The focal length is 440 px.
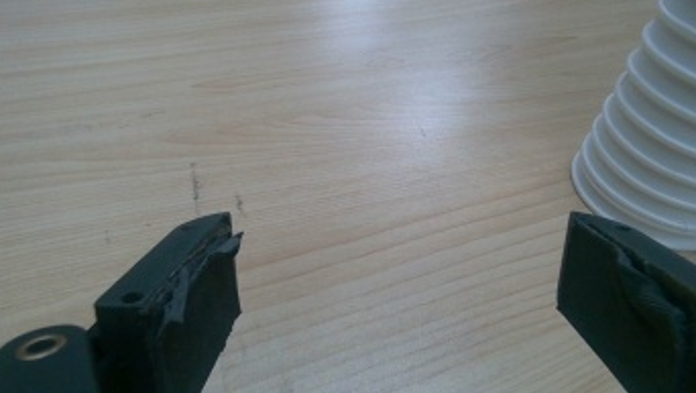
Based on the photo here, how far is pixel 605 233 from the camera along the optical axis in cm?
8.4

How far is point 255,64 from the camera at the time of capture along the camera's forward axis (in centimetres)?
33.1

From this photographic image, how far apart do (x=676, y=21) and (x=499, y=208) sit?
11.0 cm

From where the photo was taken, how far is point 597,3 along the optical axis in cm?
45.3

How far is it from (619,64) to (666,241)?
202mm

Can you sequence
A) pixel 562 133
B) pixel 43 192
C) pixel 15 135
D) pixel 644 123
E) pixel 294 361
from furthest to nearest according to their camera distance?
pixel 562 133, pixel 15 135, pixel 43 192, pixel 644 123, pixel 294 361

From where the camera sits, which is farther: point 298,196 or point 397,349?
point 298,196

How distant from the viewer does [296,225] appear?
0.223m

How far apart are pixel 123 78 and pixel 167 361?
0.292m

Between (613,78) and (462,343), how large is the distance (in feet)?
0.908

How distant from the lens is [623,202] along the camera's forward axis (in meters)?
0.222

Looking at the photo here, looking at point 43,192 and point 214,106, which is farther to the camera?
point 214,106

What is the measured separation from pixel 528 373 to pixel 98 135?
26.1 cm

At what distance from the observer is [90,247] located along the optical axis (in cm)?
20.6

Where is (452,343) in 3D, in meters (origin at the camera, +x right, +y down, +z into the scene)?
(0.044, 0.061, 0.181)

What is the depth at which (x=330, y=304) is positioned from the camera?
0.191 m

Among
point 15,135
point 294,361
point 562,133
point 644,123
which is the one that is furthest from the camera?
point 562,133

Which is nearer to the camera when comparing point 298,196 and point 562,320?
point 562,320

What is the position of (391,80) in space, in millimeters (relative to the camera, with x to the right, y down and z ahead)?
(32, -84, 325)

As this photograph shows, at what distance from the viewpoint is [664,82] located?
19.1 centimetres

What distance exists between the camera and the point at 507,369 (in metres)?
0.175

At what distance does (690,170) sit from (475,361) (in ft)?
0.427

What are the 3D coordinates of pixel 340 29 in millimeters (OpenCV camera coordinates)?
(-6, -140, 377)
